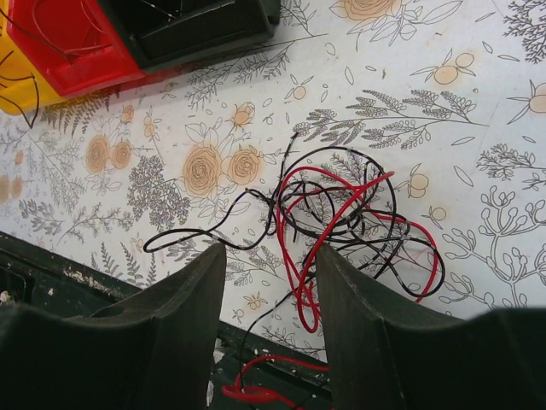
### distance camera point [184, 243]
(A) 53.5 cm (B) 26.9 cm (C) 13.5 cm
(B)

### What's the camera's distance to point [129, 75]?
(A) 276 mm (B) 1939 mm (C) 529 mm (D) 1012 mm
(A)

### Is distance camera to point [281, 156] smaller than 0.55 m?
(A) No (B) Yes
(B)

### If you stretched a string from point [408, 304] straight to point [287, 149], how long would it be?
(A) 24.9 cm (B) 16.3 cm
(B)

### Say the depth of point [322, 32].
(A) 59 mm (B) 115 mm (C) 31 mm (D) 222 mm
(D)

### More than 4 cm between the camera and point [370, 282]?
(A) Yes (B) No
(A)

